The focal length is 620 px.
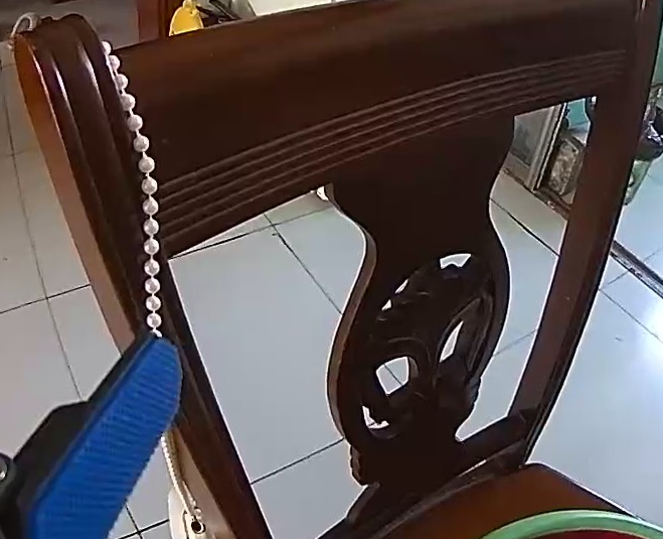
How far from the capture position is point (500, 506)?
619mm

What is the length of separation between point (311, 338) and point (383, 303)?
95.7cm

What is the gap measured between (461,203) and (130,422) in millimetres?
307

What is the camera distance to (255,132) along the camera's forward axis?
25.8 cm

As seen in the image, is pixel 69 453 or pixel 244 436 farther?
pixel 244 436

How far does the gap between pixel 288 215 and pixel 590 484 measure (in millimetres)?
967

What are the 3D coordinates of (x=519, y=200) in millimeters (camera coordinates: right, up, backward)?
(534, 190, -1699)

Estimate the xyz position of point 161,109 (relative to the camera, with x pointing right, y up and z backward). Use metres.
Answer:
(-0.066, 0.058, -0.223)

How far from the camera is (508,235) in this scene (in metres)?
1.59

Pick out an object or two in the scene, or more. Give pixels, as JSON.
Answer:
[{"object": "bead string", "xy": [146, 183]}]

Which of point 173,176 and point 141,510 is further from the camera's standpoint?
point 141,510

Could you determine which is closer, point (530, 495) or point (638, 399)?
point (530, 495)

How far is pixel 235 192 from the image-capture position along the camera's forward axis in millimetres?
265

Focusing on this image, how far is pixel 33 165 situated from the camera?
1.64 metres

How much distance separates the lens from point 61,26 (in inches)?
7.52

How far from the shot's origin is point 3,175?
5.233ft

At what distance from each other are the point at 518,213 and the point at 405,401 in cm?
131.5

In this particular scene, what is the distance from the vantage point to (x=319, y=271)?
1461 millimetres
